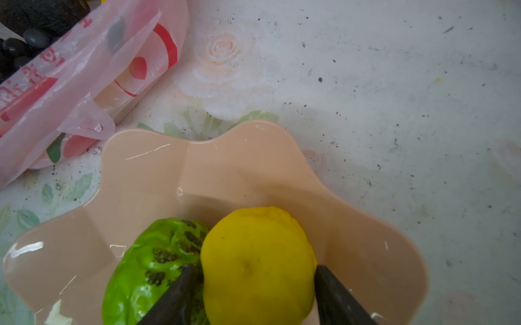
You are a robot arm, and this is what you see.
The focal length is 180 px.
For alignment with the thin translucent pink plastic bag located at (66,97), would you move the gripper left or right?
left

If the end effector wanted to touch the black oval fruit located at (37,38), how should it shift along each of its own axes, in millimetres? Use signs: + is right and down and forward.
[-211, -117, 157]

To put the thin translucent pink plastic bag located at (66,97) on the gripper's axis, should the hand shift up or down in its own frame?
up

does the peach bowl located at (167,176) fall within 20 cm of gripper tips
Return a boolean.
True

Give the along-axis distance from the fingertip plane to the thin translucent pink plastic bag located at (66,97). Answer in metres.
0.089

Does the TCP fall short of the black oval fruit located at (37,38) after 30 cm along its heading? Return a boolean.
False

